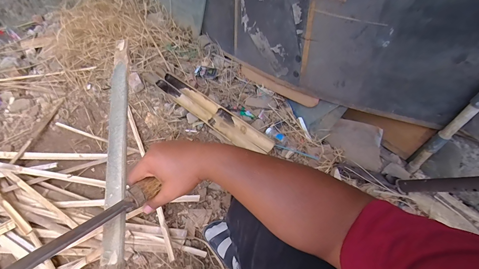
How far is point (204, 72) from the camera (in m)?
1.16
